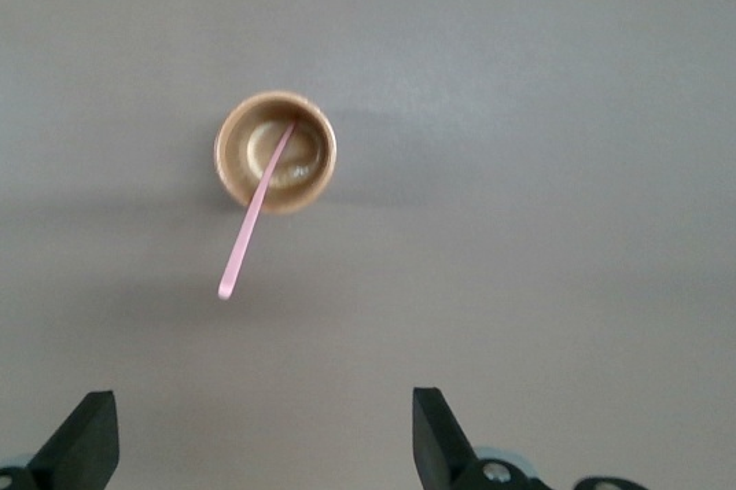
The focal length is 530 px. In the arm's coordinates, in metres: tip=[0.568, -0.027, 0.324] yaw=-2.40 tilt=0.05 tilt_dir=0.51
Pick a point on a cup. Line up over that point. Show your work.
Cup: pixel (256, 147)
Where the gripper would land: (300, 235)
Error right in the image ≈ -0.039 m
Error up in the image ≈ 0.080 m
Image right, in the arm's axes = (cos(yaw), sin(yaw)) = (cos(-2.40), sin(-2.40)) = (-0.737, -0.675)
Image up, in the arm's axes = (-sin(yaw), cos(yaw)) = (0.675, -0.737)
Move = error right × image right + error up × image up = -0.039 × (-0.737, -0.675) + 0.080 × (0.675, -0.737) = (0.083, -0.033) m
Goal = tip + move = (0.568, -0.027) + (0.083, -0.033) = (0.651, -0.060) m
Distance to move = √(0.083² + (-0.033)²) = 0.089 m
Lined up before the move (within 0.02 m)? 0.089 ≥ 0.02, so no
